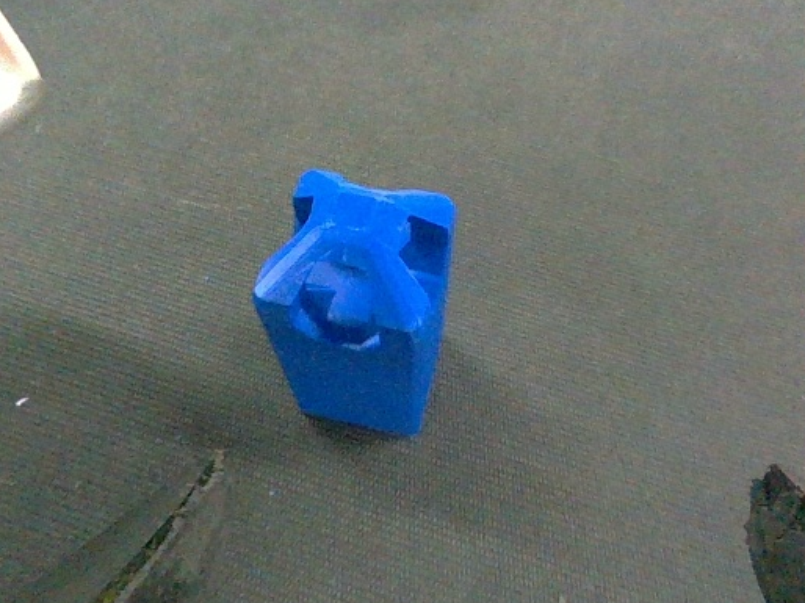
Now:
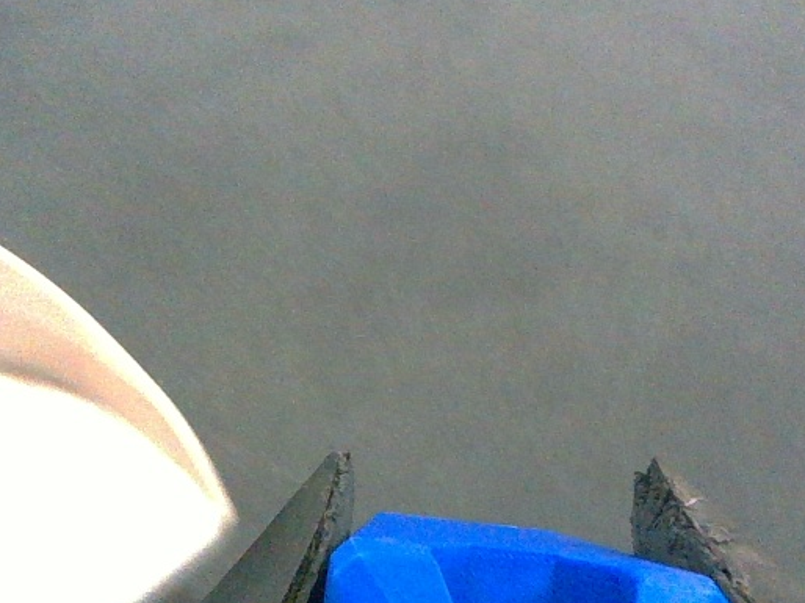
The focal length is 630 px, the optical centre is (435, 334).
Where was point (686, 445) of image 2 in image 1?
[643, 144]
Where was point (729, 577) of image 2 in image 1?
on the gripper
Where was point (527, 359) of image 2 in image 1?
[463, 70]
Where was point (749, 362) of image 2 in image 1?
[710, 65]
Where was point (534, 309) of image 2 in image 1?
[471, 23]
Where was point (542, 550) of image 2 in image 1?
moved
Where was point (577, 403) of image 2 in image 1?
[521, 109]
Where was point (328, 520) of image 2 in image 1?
on the gripper
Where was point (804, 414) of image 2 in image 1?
[770, 111]
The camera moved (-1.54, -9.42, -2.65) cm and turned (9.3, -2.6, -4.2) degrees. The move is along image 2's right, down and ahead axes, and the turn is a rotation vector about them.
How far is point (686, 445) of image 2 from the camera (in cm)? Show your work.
Same point in image 1: (643, 144)
Lens distortion: small
With the camera's turn undone = (643, 144) rotated by (-9.3, 2.6, 4.2) degrees = (677, 265)
Parallax in y = 265 - 445 = -180 px
Pixels from centre = 265 - 334 = -69 px
Depth = (focal length * move down - pixels from centre * move ahead) / parallax = (630 * (-9.42) - (-69) * (-2.65)) / (-180) = (-5934.6 - 182.85) / (-180) = -6117.45 / (-180) = 34.0 cm
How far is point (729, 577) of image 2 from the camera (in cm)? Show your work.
Same point in image 1: it moves with the camera, so can't triangulate
Estimated depth: about 7.1 cm
